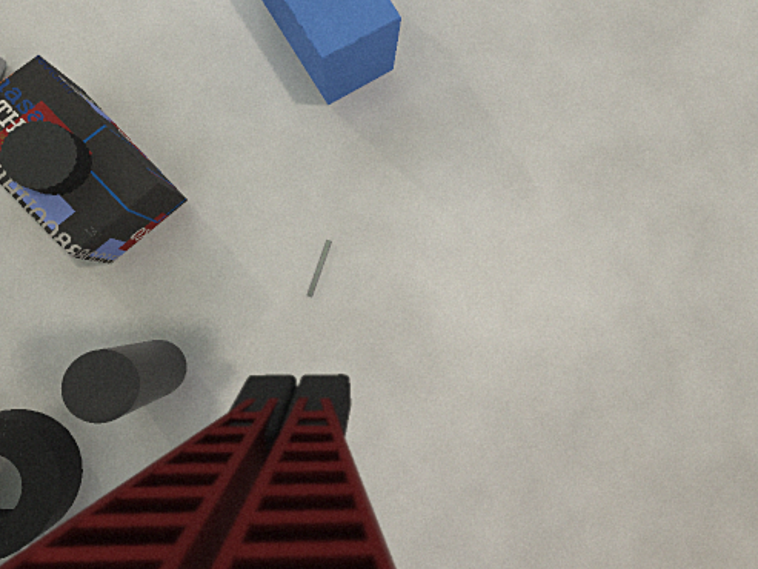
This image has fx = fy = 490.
Input: left/right distance from the fingertips to the roll of tape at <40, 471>
[A] left 5.8 in [B] right 5.8 in
Output: A
Input: How far is the cap from my fingertips?
[A] 4.1 in [B] 7.2 in [C] 22.5 in [D] 12.7 in
Output: B
Input: up or down in the cam view to aim at the box at <113, 179>
[A] down [B] up
Output: B
Input: How big is the sideways gap from the hand to the spot at pixel <506, 117>, and which way?
[A] right 3.2 in [B] left 3.2 in
Output: A
Input: How far to the side of the end effector does the cylinder lie?
[A] right 3.7 in [B] left 3.7 in
Output: B
Input: What side-to-side motion aligns the claw with the box at <113, 179>?
[A] right 4.3 in [B] left 4.3 in
Output: B
Input: What planar move lines the claw up with the spot at pixel <704, 480>, no forward motion?
[A] left 7.7 in; down 6.1 in [B] right 7.7 in; up 6.1 in [C] right 7.7 in; down 6.1 in [D] left 7.7 in; up 6.1 in
Output: C
